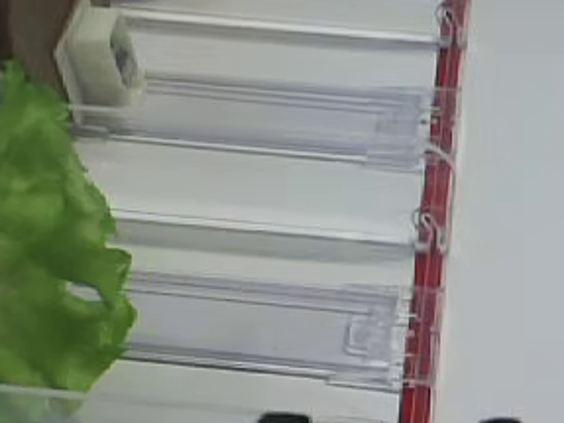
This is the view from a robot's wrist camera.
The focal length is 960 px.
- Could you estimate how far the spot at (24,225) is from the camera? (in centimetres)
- ~28.0 centimetres
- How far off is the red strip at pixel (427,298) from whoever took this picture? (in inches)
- ~13.4 inches
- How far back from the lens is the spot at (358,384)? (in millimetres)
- ~320 millimetres
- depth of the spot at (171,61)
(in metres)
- ~0.429 metres
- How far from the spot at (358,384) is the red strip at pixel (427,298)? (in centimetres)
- ~4.3 centimetres
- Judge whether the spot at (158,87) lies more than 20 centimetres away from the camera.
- yes
